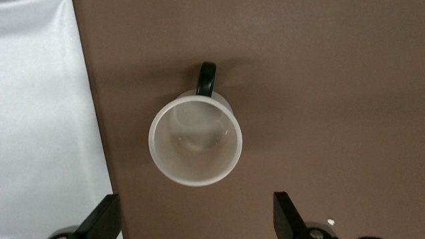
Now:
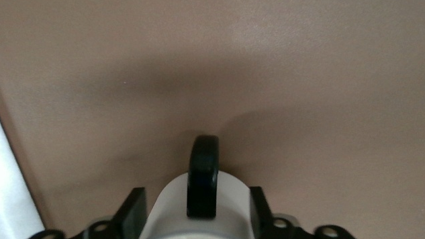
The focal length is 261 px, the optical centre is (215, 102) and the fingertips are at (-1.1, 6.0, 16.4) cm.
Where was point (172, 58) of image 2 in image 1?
[197, 19]
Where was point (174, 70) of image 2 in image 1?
[197, 26]
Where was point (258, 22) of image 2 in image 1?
[253, 7]
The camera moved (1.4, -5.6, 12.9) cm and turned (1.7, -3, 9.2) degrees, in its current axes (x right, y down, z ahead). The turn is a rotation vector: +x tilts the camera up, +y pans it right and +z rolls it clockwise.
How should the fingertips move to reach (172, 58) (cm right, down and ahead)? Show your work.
Match in image 1: (197, 19)
Lens distortion: small
Without the rotation = (197, 19) rotated by (-1.7, 3, -9.2) degrees = (198, 30)
Shift in y = 30 − 58 = -28 px
Pixels from centre = 30 − 102 = -72 px
Depth = (focal length × move down − pixels from centre × move ahead) ÷ shift = (261 × (-5.6) − (-72) × 12.9) ÷ (-28) = (-1461.6 − (-928.8)) ÷ (-28) = -532.8 ÷ (-28) = 19.0 cm
Right of the camera = (x − centre x) × depth ÷ focal length = (172 − 215) × 19.0 ÷ 261 = -3.1 cm
Down from the camera = (y − centre y) × depth ÷ focal length = (58 − 102) × 19.0 ÷ 261 = -3.2 cm
Offset = (right, down, depth) − fingertips = (-3.1, -3.2, 19.0) − (-1.1, 6.0, 16.4) = (-2.0, -9.2, 2.6) cm
Between the fingers? no
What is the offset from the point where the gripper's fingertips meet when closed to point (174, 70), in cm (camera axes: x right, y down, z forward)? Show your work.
Match in image 1: (197, 26)
Lens distortion: small
Without the rotation = (197, 26) rotated by (-1.7, 3, -9.2) degrees = (200, 37)
Shift in y = 37 − 70 = -33 px
Pixels from centre = 37 − 102 = -65 px
Depth = (focal length × move down − pixels from centre × move ahead) ÷ shift = (261 × (-5.6) − (-65) × 12.9) ÷ (-33) = (-1461.6 − (-838.5)) ÷ (-33) = -623.1 ÷ (-33) = 18.9 cm
Right of the camera = (x − centre x) × depth ÷ focal length = (174 − 215) × 18.9 ÷ 261 = -3.0 cm
Down from the camera = (y − centre y) × depth ÷ focal length = (70 − 102) × 18.9 ÷ 261 = -2.3 cm
Offset = (right, down, depth) − fingertips = (-3.0, -2.3, 18.9) − (-1.1, 6.0, 16.4) = (-1.9, -8.3, 2.5) cm
Between the fingers? no
